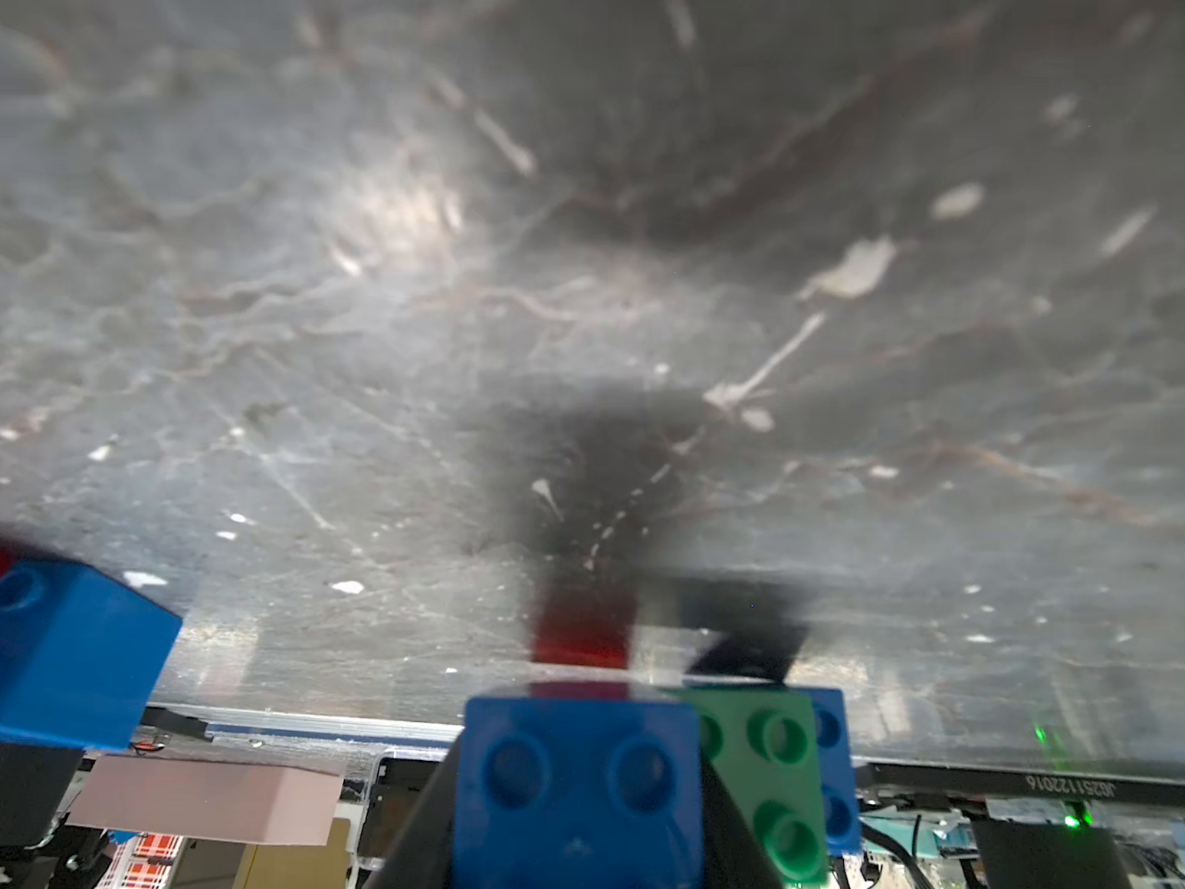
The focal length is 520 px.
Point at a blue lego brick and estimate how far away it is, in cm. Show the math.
Pixel: (579, 838)
Edge pixels: (456, 802), (701, 802)
Apparent span = 701 − 456 = 245 px
True span ≈ 3.2 cm
Distance from the camera = focal length × true span / apparent span = 520 × 3.2 / 245 = 6.8 cm
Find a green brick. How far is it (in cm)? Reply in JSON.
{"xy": [758, 730], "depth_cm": 10.6}
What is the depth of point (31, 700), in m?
0.105
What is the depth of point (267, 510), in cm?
8.9
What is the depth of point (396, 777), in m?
0.348
